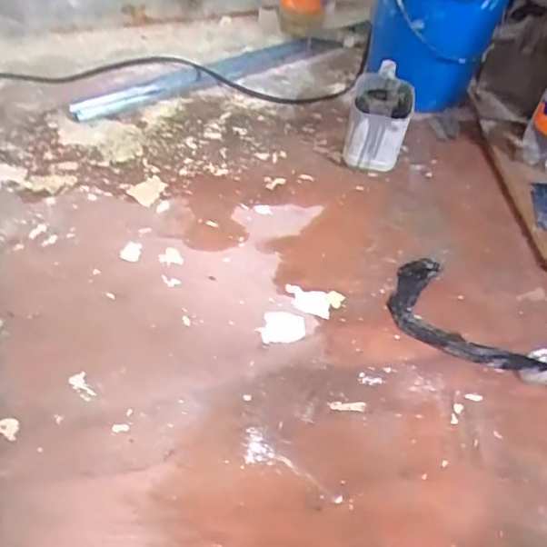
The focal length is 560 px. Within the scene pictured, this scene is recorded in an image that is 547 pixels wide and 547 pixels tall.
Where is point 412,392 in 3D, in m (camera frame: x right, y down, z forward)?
(0.180, 0.155, 0.729)

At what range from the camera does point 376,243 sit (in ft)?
2.987

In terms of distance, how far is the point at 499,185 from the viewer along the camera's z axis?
1034 millimetres

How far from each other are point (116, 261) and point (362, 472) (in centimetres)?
45.4

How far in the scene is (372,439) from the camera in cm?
67.8

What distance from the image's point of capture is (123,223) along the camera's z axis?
900mm

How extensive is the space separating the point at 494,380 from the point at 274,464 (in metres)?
0.318

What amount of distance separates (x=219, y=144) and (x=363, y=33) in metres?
0.597

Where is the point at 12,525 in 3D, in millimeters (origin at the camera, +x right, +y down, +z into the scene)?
(-268, 259, 578)

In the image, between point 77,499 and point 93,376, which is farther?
point 93,376

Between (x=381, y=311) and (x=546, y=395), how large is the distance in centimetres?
24.1

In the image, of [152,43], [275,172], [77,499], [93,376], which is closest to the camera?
[77,499]

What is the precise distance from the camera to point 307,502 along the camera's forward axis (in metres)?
0.622

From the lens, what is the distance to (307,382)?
0.719m

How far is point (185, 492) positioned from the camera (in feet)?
2.029

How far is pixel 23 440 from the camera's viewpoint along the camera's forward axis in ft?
2.115

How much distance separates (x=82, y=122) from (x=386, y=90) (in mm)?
578

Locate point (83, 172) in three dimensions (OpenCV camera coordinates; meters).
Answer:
(-0.331, -0.176, 0.978)

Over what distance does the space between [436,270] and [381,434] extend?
30.9 cm

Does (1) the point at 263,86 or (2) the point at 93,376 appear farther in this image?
(1) the point at 263,86

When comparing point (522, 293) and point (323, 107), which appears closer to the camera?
point (522, 293)

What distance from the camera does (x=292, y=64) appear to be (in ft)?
4.261

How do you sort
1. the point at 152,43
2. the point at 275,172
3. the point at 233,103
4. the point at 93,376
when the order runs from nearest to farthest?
the point at 93,376
the point at 275,172
the point at 233,103
the point at 152,43
